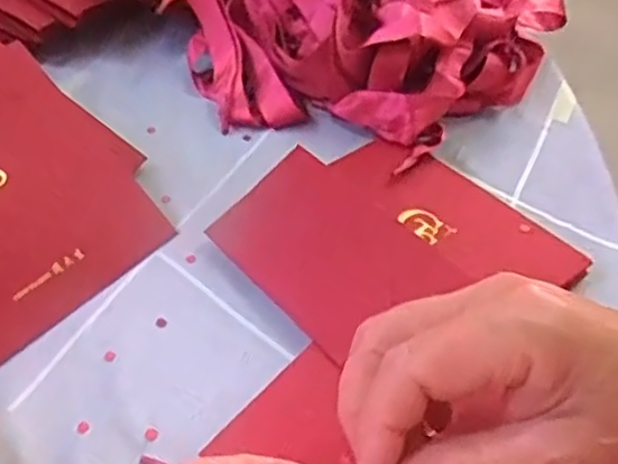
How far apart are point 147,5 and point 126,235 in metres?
0.196

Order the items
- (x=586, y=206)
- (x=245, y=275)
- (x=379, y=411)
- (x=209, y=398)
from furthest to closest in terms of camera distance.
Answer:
(x=586, y=206) → (x=245, y=275) → (x=209, y=398) → (x=379, y=411)

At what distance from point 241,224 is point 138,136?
11.9cm

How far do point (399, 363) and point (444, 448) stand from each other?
0.032 metres

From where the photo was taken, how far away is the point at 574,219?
41.7cm

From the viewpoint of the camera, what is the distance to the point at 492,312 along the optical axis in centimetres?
22.9

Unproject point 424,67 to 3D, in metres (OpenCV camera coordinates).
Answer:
(0.065, -0.094, 0.434)

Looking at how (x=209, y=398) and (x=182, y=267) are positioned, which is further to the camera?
(x=182, y=267)

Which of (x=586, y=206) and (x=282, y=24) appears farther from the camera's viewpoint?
(x=282, y=24)

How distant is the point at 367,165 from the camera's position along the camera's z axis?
415 mm

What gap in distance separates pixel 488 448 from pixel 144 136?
29.9 centimetres

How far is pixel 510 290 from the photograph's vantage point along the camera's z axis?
0.234 meters

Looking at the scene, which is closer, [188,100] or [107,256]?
[107,256]

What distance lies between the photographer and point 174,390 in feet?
1.075

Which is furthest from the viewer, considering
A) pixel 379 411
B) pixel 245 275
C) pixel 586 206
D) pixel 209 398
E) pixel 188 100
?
pixel 188 100

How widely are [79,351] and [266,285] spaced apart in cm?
9.6

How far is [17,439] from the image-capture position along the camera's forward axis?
0.302m

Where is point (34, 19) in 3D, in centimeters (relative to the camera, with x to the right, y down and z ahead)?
(-19.0, -14.8, 49.7)

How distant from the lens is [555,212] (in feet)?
1.377

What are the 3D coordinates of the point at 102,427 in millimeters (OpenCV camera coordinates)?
(-90, 86, 312)

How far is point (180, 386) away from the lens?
33.0 centimetres

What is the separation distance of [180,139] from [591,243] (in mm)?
241

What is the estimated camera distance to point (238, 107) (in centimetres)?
46.0
